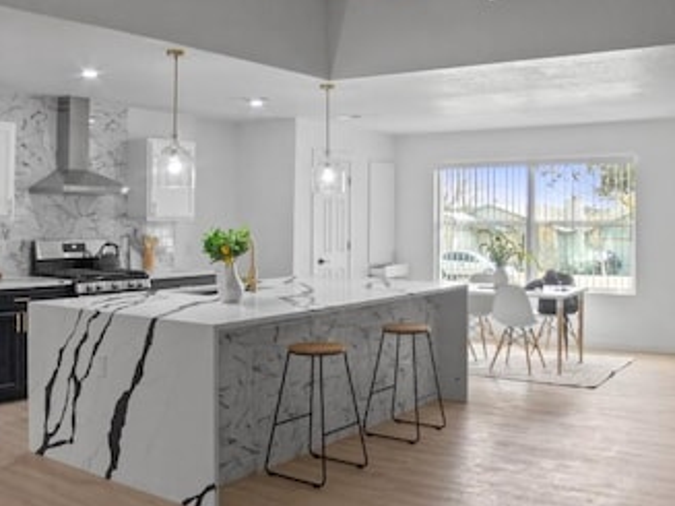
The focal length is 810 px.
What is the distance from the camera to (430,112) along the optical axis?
7.95 meters

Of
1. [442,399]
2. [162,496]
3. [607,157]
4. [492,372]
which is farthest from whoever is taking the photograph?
[607,157]

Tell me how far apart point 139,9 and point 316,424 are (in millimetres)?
2726

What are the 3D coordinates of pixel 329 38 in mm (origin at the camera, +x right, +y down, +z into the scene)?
(-62, -1606, 5956)

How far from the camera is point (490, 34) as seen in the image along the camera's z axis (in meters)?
5.16

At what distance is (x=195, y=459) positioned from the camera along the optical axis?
4.07 metres

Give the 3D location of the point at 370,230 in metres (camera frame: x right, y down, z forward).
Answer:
(0.41, -0.29, 10.00)

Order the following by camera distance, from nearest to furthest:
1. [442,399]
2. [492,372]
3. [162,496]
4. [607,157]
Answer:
[162,496]
[442,399]
[492,372]
[607,157]

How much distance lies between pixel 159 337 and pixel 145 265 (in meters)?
3.68

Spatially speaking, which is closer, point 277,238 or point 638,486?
point 638,486

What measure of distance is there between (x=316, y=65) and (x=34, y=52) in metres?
1.97

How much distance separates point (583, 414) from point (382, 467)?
2.00 metres

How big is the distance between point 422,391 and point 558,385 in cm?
143

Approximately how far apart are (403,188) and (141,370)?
6.62 m

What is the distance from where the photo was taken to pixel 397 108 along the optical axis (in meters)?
7.66

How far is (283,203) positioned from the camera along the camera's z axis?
8533mm

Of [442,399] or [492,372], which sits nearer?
[442,399]

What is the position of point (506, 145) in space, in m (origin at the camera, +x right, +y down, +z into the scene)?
(2.02, -1.29, 9.63)

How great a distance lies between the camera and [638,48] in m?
4.69

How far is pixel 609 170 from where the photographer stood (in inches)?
357

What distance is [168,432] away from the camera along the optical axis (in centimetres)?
420

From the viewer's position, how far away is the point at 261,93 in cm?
683

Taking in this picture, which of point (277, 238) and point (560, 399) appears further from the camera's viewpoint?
point (277, 238)
